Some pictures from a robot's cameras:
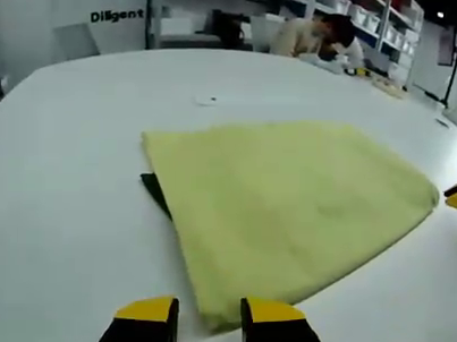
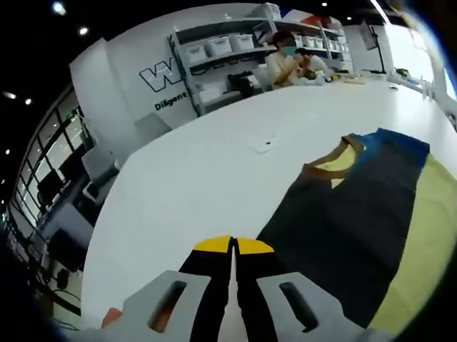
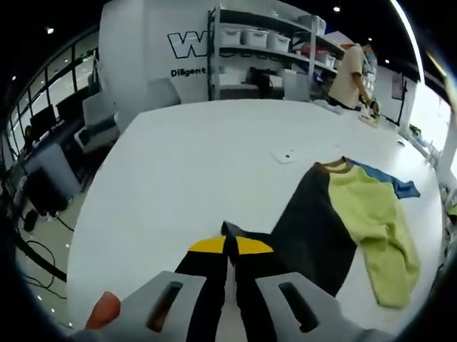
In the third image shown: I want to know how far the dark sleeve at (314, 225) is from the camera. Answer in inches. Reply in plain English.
Approximately 7.5 inches.
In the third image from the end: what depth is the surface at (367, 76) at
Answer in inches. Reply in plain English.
That's 44.3 inches.
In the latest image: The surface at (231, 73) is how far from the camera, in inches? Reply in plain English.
About 68.6 inches.
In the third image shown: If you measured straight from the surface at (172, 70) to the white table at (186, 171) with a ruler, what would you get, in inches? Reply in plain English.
Looks like 88.6 inches.
